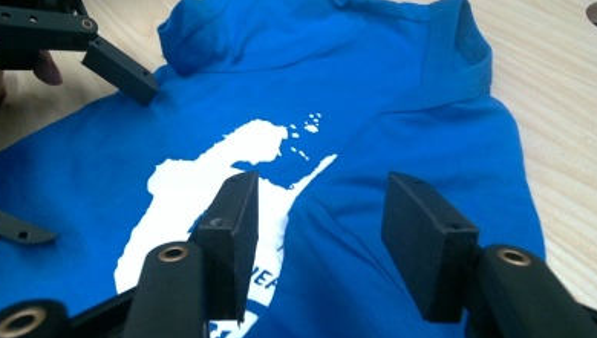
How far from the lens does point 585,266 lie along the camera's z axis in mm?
147

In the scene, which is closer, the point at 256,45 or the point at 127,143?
the point at 127,143

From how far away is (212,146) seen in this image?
7.23 inches

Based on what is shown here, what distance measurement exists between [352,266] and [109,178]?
13.2cm

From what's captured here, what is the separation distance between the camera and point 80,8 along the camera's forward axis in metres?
0.178

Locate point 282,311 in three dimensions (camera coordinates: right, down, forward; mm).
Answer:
(-7, 58, 134)

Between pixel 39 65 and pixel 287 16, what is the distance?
0.157m

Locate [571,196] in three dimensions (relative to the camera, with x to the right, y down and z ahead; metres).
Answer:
(0.134, 0.014, 0.166)

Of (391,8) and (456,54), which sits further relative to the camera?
(391,8)

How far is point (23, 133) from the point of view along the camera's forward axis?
19.2 centimetres

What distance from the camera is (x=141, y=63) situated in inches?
8.94

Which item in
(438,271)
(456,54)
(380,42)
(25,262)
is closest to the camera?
(438,271)

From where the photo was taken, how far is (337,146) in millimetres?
183

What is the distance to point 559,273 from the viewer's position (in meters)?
0.145

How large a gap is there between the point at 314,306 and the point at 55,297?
4.33 inches

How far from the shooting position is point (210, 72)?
0.707 feet

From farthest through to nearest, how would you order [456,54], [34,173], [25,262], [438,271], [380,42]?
[380,42] > [456,54] > [34,173] > [25,262] > [438,271]

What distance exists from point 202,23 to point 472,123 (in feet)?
0.539

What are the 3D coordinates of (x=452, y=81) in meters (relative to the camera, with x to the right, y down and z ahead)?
(0.086, -0.049, 0.188)

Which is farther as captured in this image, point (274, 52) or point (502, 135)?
point (274, 52)

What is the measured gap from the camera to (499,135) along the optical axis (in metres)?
0.167

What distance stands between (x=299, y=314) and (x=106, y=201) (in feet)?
0.364

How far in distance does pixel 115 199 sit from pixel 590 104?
10.71 inches
